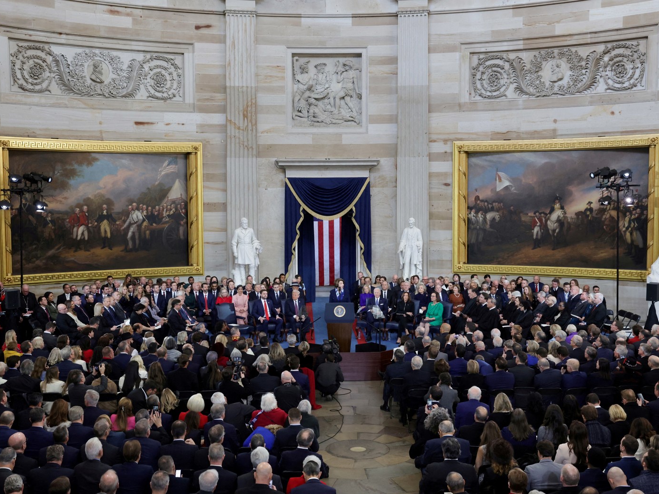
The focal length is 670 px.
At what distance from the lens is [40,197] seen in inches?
754

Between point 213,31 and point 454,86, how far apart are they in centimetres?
798

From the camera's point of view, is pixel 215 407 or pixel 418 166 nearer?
pixel 215 407

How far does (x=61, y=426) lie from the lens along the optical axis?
7415 mm

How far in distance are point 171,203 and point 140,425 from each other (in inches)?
572

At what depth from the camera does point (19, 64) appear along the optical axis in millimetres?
19128

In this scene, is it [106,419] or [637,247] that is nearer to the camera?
[106,419]

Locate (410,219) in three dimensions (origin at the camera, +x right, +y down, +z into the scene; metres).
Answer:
(2.54, -0.86, 20.92)

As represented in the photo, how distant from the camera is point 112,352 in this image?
432 inches

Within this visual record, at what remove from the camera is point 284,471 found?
782cm

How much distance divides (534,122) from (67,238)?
14.9 metres

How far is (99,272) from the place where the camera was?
66.5 feet

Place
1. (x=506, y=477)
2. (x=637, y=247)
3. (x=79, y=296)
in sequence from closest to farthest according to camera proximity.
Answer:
(x=506, y=477)
(x=79, y=296)
(x=637, y=247)

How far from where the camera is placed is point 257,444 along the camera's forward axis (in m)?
7.67

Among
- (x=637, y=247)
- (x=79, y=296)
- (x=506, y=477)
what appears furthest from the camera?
(x=637, y=247)

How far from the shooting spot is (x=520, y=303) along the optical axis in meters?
17.3

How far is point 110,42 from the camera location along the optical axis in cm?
2049

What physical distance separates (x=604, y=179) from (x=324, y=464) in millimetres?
14390

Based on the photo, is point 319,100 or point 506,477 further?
point 319,100

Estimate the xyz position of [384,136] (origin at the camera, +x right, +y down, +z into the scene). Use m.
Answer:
(1.85, -3.68, 22.36)

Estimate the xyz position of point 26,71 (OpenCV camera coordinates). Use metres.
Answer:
(-8.77, -5.08, 19.27)

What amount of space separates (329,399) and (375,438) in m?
2.14

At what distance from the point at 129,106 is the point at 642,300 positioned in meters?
16.5
